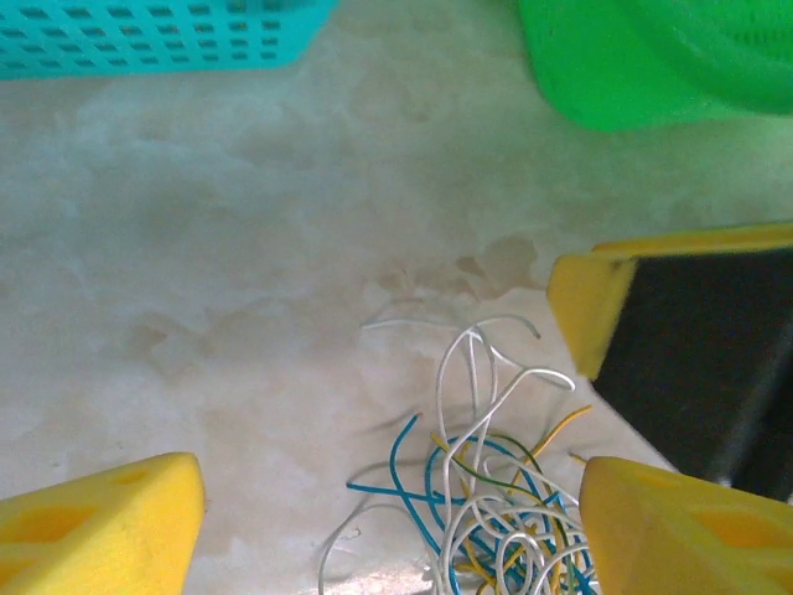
Is the teal basket located at (51, 37) to the left or right of the green basket located at (621, 65) in the image?
Answer:
left
gripper needs to close in on the green basket located at (621, 65) — up or down in the frame?
Answer:
up
